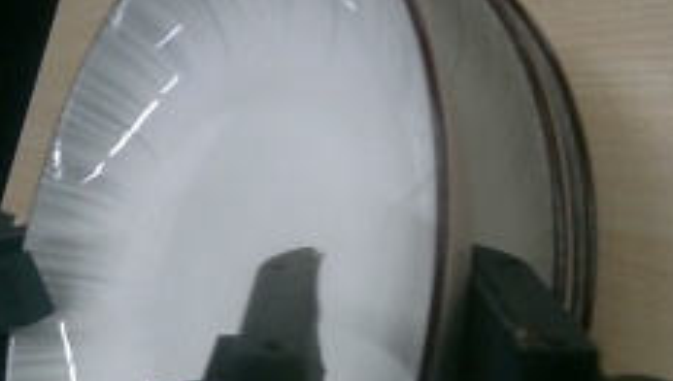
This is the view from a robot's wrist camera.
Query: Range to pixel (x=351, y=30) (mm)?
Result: Approx. 173 mm
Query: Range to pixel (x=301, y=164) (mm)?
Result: Approx. 183 mm
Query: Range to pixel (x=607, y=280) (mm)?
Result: Approx. 132 mm
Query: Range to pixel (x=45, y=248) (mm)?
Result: Approx. 218 mm
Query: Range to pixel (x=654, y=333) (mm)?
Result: Approx. 123 mm
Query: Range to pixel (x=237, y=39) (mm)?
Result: Approx. 197 mm
